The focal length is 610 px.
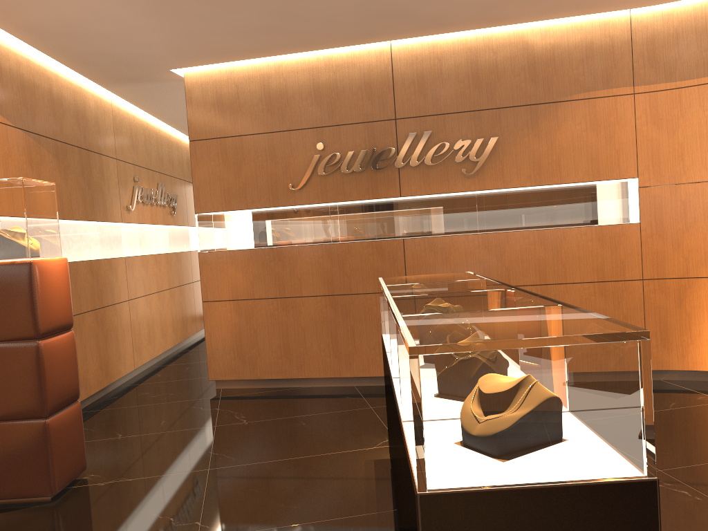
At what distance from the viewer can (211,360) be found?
641cm

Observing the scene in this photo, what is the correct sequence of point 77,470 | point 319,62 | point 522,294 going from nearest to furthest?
point 522,294, point 77,470, point 319,62

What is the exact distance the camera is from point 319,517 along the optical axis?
332cm

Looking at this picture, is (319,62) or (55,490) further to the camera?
(319,62)

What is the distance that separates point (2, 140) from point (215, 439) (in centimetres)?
291

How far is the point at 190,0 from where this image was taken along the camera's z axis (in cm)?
449

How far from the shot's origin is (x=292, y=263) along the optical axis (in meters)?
6.18

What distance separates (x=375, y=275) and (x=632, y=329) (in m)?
4.50

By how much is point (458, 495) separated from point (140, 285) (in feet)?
22.3

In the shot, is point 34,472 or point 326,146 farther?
point 326,146

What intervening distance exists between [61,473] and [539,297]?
3180mm

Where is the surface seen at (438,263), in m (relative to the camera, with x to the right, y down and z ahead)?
(0.81, -0.02, 5.89)

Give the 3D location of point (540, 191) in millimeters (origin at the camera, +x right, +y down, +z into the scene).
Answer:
(1724, -688, 5673)

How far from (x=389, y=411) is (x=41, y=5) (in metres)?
3.76

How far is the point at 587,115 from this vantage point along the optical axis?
18.2 ft

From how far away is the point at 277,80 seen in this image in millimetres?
6090

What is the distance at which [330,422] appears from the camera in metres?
5.03

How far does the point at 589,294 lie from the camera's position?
5640mm

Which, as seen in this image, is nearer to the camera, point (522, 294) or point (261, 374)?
point (522, 294)

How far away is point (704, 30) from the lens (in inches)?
206

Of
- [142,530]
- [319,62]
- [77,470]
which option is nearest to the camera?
[142,530]

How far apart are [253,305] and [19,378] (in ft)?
9.04

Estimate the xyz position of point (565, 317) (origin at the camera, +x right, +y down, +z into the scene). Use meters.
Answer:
(0.62, 0.15, 1.81)
